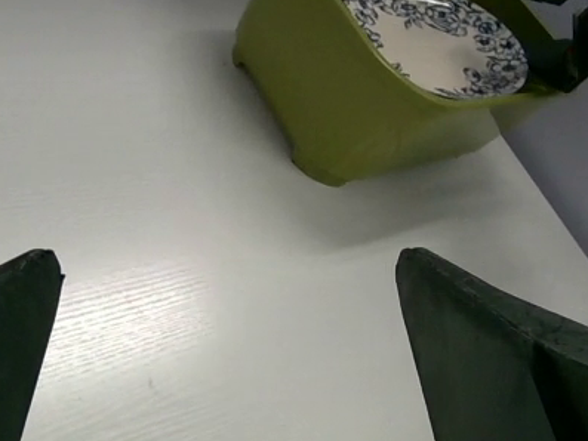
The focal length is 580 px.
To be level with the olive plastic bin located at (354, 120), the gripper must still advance 31 cm.
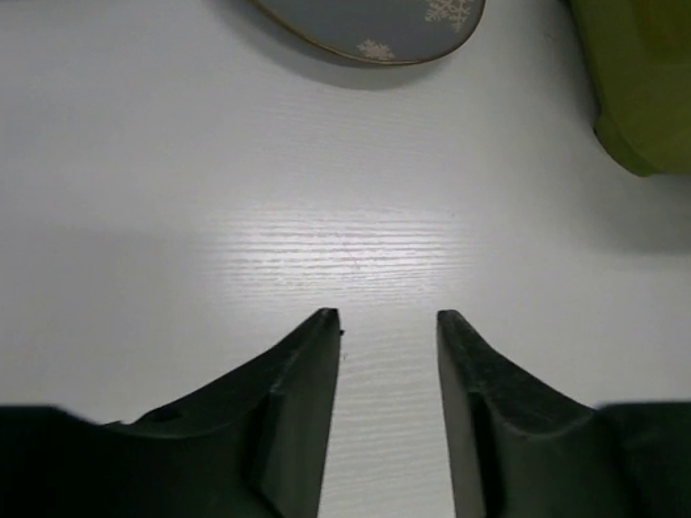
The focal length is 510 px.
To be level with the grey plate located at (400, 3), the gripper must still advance 30 cm.
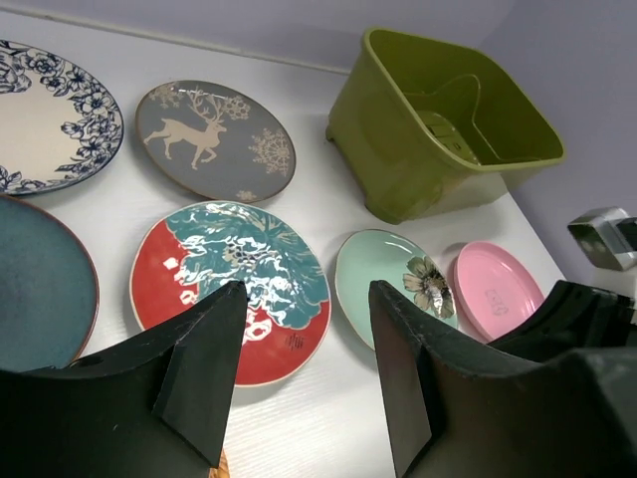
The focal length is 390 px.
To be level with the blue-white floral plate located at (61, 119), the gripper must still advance 30 cm.
